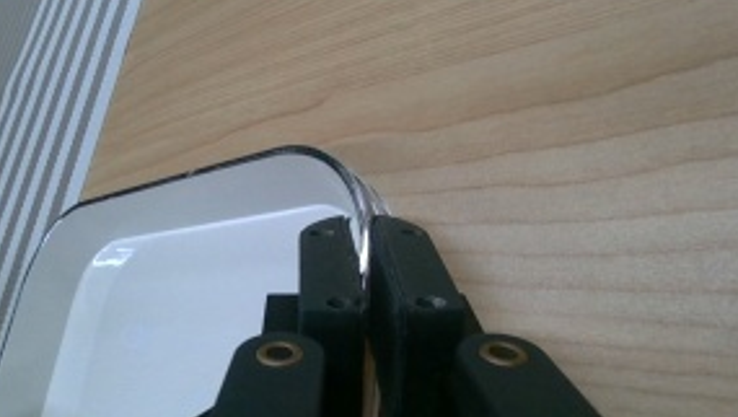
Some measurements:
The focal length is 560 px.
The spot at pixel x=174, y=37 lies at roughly 10.2 in from the camera.
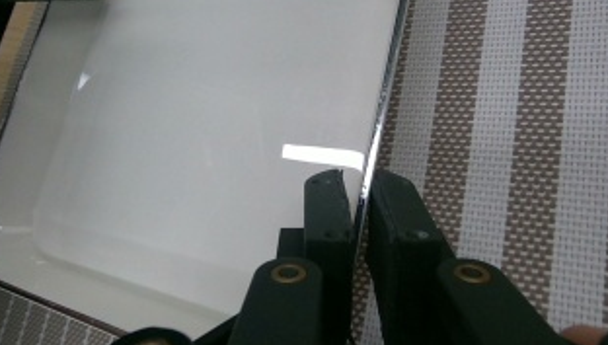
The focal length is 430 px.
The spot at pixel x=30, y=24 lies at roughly 9.6 in from the camera.
